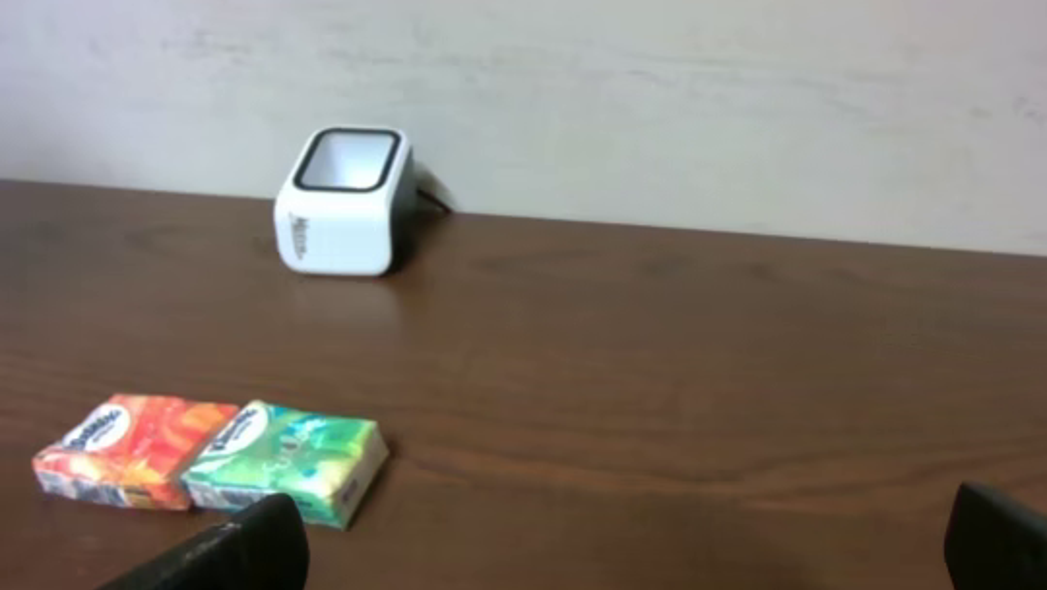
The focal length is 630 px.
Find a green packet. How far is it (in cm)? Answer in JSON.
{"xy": [303, 455], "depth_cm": 28.6}
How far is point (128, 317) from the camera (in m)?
0.432
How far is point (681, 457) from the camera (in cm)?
34.1
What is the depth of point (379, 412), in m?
0.360
